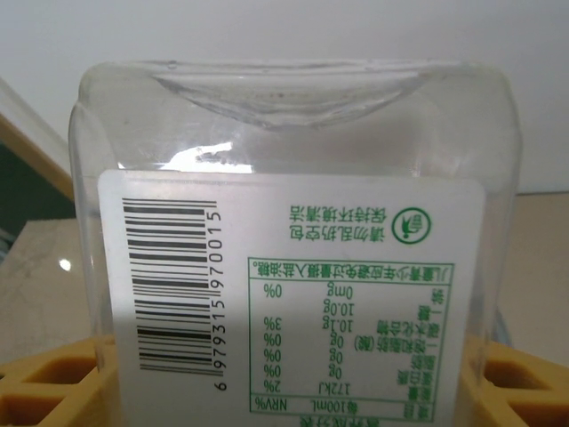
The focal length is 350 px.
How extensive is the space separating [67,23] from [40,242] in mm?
509

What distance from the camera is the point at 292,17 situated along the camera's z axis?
37.2cm

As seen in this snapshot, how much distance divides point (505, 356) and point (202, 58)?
1.446 feet

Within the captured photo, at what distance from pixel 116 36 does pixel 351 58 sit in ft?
0.93

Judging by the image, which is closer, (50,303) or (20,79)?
(20,79)

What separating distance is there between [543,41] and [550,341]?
339mm

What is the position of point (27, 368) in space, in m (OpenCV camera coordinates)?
(-0.049, 0.030, 0.066)

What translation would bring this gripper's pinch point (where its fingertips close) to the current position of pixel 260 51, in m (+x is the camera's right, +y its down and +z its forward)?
(-0.027, -0.222, 0.316)

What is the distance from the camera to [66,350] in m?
0.07

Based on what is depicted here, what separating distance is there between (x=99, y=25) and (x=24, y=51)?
13.0 centimetres

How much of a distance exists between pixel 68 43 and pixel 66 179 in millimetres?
326

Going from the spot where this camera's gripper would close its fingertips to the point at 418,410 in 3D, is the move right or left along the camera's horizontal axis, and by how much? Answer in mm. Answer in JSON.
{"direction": "right", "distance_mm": 20}

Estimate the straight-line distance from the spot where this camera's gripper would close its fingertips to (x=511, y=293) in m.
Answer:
0.48

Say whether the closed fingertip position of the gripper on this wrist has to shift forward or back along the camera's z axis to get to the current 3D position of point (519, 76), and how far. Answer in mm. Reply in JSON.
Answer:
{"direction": "forward", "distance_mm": 295}

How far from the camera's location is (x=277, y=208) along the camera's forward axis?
0.05 m

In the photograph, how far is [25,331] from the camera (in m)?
0.62

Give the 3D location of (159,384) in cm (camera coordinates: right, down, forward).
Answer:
(-2.0, 2.8, 5.6)

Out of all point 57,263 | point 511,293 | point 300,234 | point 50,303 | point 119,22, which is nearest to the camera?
point 300,234

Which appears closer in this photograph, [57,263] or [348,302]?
[348,302]

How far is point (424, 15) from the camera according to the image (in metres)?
0.35

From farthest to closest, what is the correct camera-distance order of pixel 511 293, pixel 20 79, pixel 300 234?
1. pixel 20 79
2. pixel 511 293
3. pixel 300 234

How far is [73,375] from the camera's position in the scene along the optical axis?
0.07 metres

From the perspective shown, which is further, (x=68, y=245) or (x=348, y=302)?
(x=68, y=245)

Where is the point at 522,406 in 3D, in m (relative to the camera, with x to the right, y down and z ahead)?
(0.039, 0.032, 0.057)

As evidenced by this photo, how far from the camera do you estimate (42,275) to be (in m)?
0.69

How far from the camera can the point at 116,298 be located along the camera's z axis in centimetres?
5.5

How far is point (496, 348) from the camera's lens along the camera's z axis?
0.07 m
